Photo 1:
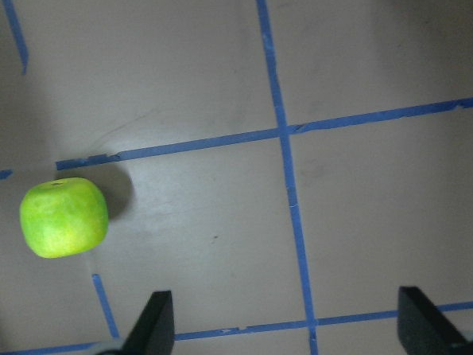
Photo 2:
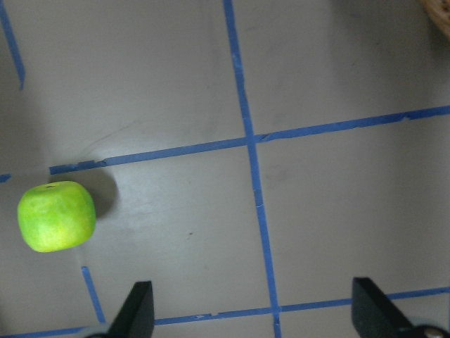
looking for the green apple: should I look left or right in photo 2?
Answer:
left
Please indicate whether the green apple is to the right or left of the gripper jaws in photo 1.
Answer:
left
